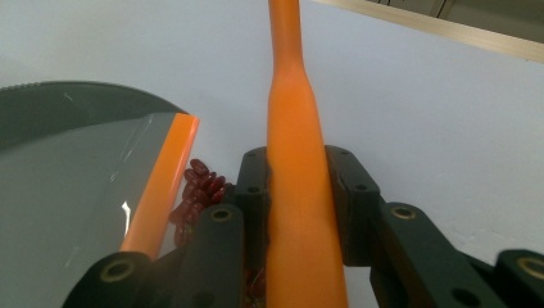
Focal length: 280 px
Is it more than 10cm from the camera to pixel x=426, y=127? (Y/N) Y
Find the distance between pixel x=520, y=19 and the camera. About 105.7cm.
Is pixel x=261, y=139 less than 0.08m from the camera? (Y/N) N
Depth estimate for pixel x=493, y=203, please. 16.7cm from the camera.
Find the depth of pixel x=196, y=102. Looks like 22.3cm.
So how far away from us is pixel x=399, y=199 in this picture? It's about 16.7cm away.
